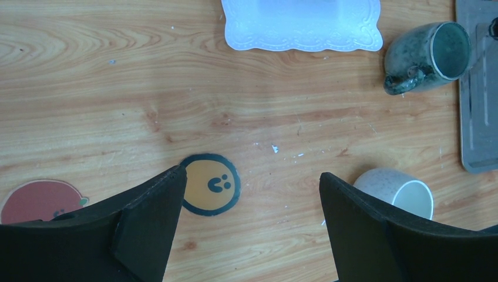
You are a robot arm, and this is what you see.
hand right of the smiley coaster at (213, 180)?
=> Yes
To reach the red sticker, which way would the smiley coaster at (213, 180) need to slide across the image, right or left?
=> left
